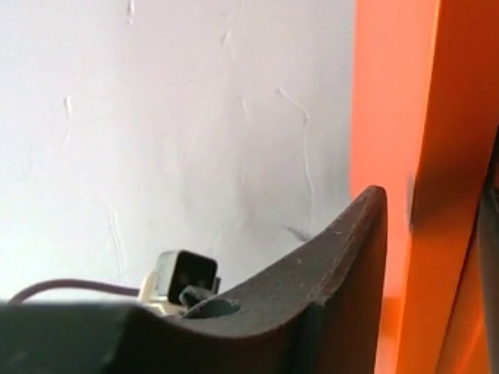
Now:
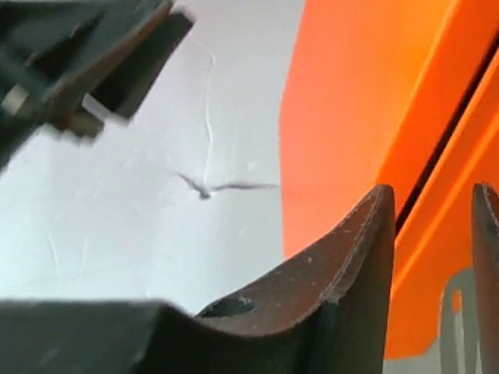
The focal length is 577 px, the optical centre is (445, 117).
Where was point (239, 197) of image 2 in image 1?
hidden
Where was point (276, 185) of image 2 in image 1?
hidden
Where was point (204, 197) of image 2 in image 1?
hidden
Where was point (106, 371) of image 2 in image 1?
on the gripper
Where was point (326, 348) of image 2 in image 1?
on the gripper
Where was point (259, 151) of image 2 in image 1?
hidden
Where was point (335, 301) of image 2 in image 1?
on the gripper
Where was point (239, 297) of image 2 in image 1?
on the gripper
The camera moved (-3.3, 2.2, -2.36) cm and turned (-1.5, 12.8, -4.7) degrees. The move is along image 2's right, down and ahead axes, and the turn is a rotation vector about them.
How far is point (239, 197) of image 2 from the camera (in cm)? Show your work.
In image 1: hidden, so can't triangulate
Estimated depth ≈ 57.1 cm
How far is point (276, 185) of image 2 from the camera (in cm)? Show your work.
In image 1: hidden, so can't triangulate
Estimated depth ≈ 58.0 cm
